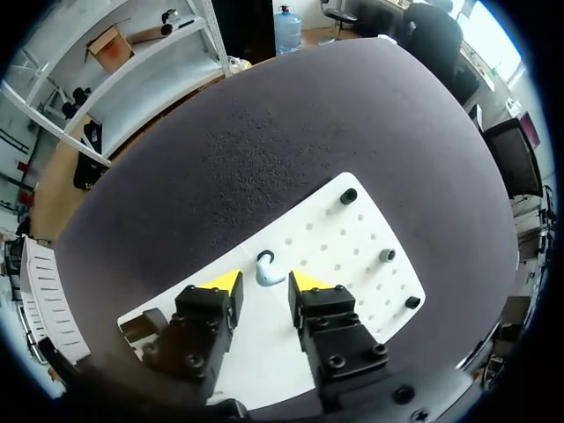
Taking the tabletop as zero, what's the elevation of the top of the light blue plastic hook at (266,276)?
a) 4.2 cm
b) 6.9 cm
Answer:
a)
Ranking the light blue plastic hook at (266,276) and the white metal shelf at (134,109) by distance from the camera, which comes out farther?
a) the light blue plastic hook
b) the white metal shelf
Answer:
b)
